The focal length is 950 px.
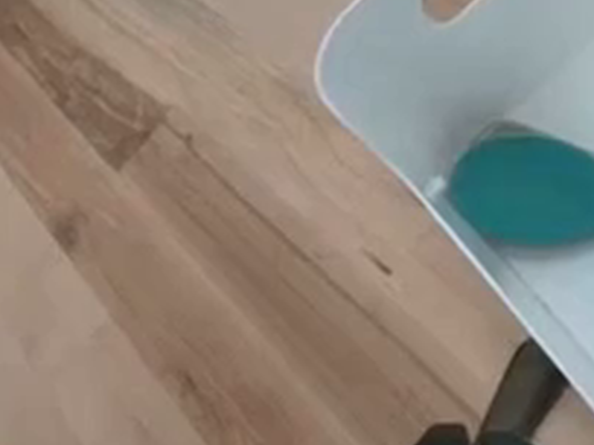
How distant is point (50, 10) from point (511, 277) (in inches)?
13.81

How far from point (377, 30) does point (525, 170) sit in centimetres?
6.6

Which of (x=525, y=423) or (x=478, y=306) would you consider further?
(x=478, y=306)

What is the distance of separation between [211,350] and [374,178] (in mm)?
93

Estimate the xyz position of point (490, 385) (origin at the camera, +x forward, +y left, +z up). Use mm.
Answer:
(297, -63, -52)

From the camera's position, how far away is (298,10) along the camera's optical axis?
0.43 m

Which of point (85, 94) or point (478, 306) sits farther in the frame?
point (85, 94)

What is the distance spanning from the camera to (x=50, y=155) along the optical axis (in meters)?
0.49

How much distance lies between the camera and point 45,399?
41.8 centimetres

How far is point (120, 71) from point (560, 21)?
0.808ft

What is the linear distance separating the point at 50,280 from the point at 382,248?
17.9 cm

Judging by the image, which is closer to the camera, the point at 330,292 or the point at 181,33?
the point at 330,292

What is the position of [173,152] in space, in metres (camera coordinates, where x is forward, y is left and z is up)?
(0.439, 0.055, 0.031)

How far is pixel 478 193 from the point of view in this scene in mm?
310

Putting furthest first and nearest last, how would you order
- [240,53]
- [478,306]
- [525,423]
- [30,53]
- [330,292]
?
[30,53]
[240,53]
[330,292]
[478,306]
[525,423]

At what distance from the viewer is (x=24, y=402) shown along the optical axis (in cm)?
42.4

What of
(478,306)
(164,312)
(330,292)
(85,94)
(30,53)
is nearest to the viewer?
(478,306)

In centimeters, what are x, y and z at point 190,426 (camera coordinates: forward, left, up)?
(36.2, 4.0, -7.8)

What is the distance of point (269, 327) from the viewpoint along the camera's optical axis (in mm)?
361

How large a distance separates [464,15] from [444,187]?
0.06m

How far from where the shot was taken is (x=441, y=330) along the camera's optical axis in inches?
12.49

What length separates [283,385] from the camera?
345 millimetres

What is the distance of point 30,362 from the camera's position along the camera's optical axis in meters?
0.43
